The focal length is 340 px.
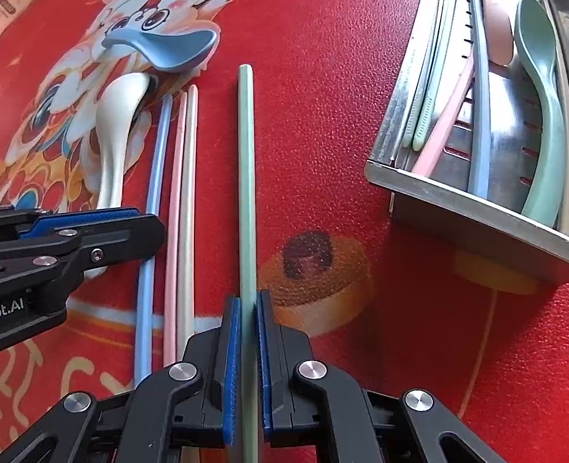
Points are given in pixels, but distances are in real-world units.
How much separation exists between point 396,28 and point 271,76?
3.21 inches

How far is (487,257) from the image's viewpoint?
0.373 ft

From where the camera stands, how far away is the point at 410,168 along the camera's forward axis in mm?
127

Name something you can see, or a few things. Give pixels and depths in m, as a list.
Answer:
- desk (444, 382): 0.104 m
- green chopstick (245, 192): 0.145 m

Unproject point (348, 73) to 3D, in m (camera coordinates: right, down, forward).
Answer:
(0.035, -0.081, 0.160)

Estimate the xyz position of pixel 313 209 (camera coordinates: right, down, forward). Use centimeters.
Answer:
(1.2, -0.9, 13.9)

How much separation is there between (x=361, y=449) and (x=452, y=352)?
69 mm

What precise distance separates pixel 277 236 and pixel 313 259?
0.018m

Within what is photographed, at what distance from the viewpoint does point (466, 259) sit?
0.382ft

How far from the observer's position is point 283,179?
0.482 ft

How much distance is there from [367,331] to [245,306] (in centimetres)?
4.8

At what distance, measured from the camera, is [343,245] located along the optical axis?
131 millimetres

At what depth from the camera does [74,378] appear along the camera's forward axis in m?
0.137

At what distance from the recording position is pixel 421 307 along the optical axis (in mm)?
115

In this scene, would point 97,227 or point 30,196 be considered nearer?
point 97,227

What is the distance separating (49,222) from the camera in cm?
11.2

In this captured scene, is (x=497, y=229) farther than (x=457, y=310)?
No

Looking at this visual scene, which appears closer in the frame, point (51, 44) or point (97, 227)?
point (97, 227)
